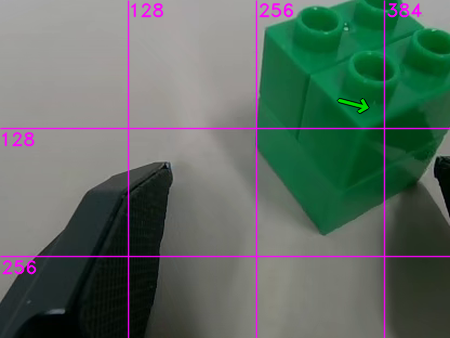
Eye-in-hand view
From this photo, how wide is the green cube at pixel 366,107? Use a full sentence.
The span of the green cube at pixel 366,107 from edge to edge is 0.049 m.

